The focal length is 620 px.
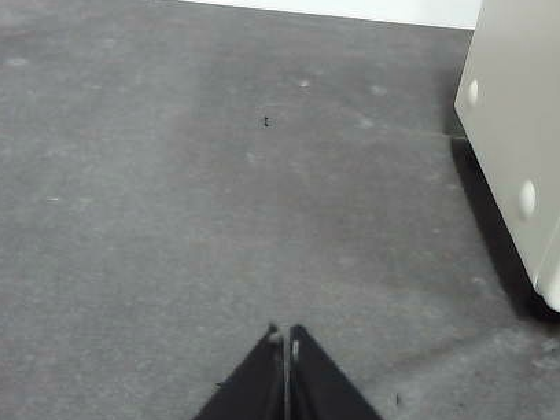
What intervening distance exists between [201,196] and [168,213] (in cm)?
2.6

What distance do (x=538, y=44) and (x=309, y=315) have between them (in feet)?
0.56

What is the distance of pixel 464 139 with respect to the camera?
46.7 centimetres

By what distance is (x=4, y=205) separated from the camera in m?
0.35

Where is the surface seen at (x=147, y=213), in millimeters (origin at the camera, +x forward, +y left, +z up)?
(354, 75, -2)

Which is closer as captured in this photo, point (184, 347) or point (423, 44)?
point (184, 347)

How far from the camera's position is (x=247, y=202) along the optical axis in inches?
14.67

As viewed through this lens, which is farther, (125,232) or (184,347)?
(125,232)

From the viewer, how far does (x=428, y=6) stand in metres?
0.69

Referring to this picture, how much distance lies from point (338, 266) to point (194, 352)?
0.09 meters

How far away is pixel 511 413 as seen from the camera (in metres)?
0.26

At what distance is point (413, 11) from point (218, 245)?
1.520 feet

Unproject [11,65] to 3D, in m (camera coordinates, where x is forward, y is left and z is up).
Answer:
(0.507, 0.217, 0.118)

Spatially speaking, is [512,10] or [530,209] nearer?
[530,209]

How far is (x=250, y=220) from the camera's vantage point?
0.36 metres

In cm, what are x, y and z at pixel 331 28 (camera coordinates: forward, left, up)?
(65.3, -5.4, 19.2)

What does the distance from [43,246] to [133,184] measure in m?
0.07

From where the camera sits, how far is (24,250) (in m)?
0.32

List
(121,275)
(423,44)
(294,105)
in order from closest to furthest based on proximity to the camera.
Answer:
(121,275) → (294,105) → (423,44)

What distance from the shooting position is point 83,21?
0.61 metres

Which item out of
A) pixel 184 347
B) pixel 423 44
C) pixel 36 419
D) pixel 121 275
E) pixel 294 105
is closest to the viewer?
pixel 36 419

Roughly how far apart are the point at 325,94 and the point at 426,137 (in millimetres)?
97

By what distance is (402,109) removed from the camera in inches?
19.79
